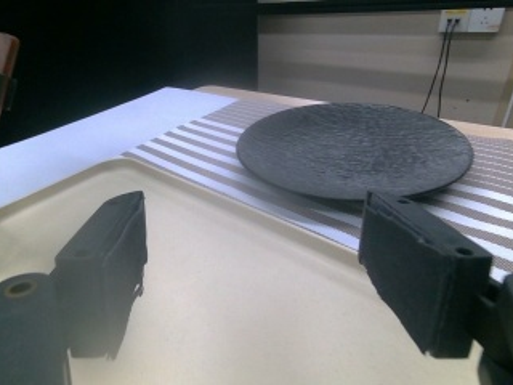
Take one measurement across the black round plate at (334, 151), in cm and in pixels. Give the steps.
Actual size ≈ 19.9 cm
Edge pixels: (238, 151), (472, 151)
Size in pixels = 472 − 238 = 234 px
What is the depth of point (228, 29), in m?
1.207
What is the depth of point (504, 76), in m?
1.175
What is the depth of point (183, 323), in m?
0.200
